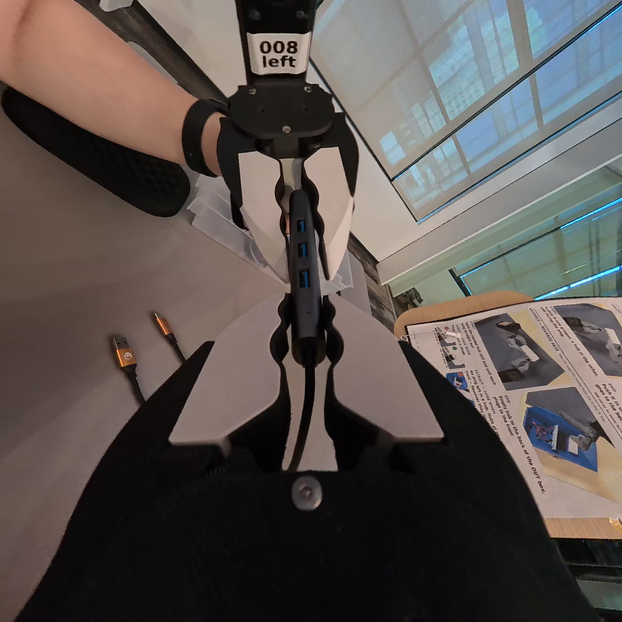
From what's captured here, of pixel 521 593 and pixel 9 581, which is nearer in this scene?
pixel 521 593

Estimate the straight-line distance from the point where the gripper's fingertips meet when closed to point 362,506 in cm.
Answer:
10.7

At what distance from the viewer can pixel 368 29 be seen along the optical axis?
2.044m

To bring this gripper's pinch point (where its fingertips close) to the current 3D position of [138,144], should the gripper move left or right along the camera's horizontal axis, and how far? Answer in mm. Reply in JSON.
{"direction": "left", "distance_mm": 176}

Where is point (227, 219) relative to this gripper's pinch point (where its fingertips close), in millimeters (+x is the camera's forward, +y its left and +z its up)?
(235, 120, 126)

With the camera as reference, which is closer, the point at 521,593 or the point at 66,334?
the point at 521,593

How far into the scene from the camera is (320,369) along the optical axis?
1.580ft

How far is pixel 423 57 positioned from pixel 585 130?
1792 millimetres

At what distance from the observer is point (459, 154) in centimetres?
276.8

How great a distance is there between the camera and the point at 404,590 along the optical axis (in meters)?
0.039

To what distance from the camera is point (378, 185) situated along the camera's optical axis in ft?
9.603

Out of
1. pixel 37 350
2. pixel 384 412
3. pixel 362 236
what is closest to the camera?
pixel 384 412

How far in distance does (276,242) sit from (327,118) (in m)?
0.102

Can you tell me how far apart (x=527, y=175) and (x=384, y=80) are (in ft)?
6.166

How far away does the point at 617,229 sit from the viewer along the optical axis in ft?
11.510

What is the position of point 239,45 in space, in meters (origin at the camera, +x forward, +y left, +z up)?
(2.034, 0.559, 2.072)

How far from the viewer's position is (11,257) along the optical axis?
222 mm

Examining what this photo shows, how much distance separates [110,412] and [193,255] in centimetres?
22.3

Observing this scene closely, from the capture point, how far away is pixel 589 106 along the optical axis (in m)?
2.453

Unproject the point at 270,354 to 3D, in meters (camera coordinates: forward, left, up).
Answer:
(0.089, 0.014, -0.015)

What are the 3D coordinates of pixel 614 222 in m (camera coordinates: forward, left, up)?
(3.415, -3.974, 1.164)

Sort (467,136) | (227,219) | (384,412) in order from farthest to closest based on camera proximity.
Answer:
1. (467,136)
2. (227,219)
3. (384,412)

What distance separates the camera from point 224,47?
2.047 metres

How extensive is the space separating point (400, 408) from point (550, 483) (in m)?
0.395

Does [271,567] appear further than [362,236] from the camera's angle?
No

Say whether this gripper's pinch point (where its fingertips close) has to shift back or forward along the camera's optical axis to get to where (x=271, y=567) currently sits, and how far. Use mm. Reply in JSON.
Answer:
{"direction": "back", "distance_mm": 104}

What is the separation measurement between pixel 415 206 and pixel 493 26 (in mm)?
1499
